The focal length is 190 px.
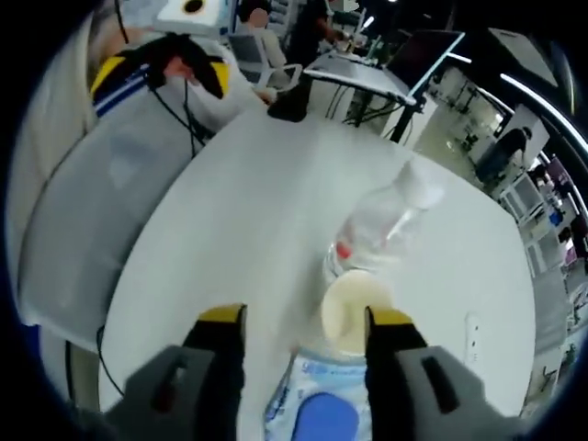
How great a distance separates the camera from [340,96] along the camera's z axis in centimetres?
139.8

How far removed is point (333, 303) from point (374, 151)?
396 millimetres

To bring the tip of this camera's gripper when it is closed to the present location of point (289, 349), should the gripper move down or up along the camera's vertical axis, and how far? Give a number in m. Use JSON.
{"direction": "down", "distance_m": 0.087}

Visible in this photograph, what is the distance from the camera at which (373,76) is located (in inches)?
15.29

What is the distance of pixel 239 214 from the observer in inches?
10.51

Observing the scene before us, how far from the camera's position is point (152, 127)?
0.757 feet

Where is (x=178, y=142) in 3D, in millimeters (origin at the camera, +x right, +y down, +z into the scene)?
(-244, -160, 298)

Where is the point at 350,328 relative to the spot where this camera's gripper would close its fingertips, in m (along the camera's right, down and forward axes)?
(0.027, 0.028, 0.007)

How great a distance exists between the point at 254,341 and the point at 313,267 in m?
0.119

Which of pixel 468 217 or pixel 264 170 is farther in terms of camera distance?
pixel 468 217

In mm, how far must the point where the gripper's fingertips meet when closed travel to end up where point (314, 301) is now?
100

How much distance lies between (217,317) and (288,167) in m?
0.291

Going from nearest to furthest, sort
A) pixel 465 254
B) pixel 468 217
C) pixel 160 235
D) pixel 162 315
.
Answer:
pixel 162 315
pixel 160 235
pixel 465 254
pixel 468 217

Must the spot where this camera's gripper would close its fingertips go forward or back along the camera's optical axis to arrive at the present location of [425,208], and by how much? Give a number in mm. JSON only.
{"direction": "back", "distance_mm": 22}

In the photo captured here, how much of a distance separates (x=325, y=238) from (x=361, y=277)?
0.116 meters

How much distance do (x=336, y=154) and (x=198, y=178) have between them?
0.897 feet

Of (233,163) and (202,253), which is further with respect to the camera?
(233,163)

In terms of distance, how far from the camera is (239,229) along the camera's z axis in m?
0.255

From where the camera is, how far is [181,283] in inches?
7.85

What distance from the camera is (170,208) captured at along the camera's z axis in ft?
0.825

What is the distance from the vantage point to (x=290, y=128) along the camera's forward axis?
1.354ft

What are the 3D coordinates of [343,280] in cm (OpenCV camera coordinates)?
(3.4, 4.8, 15.6)

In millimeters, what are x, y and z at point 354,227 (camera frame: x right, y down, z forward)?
(41, 3, 152)

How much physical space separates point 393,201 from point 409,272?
0.198 m

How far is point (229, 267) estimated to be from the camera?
0.224m

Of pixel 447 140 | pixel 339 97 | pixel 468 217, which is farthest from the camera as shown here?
pixel 447 140

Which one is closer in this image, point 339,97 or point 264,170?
point 264,170
